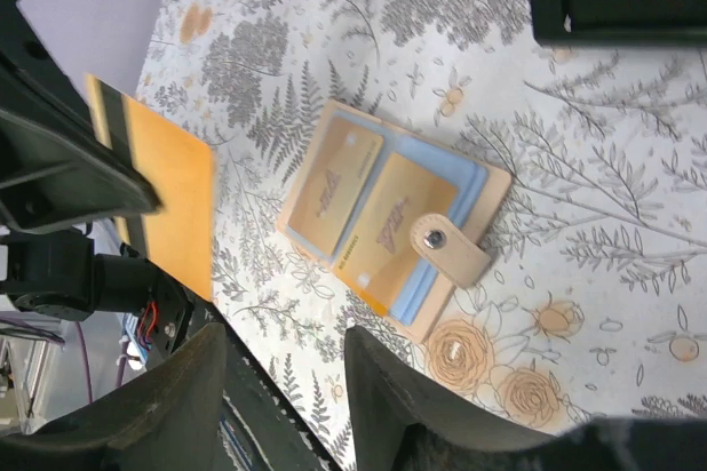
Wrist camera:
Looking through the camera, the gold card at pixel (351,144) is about 0.328 m away.
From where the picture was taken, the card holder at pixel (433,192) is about 0.273 m away.
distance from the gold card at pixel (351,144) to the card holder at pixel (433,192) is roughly 0.078 m
